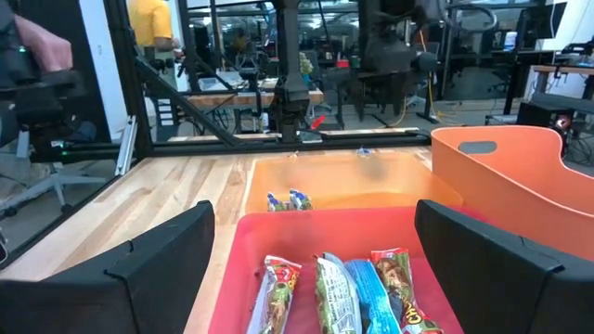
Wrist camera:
Question: if the hand moves 30 centimeters straight ahead, does it still fall short of the bin at (516, 185)
Reply YES or NO.
Answer: NO

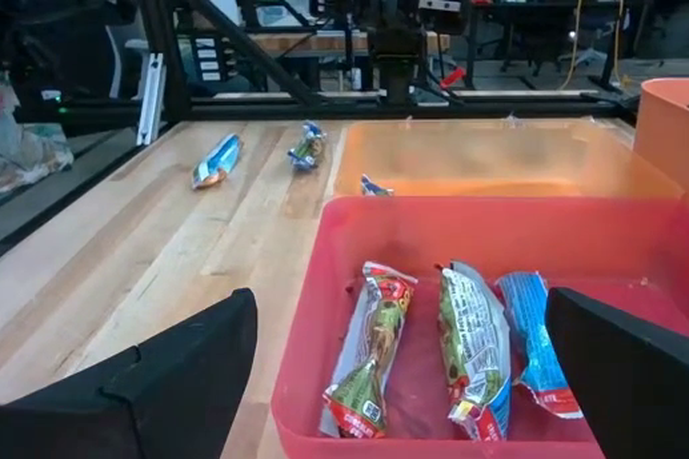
Question: if the hand moves 40 centimeters straight ahead, does it still fall short of the bin at (640, 252)
Reply YES or NO.
Answer: NO

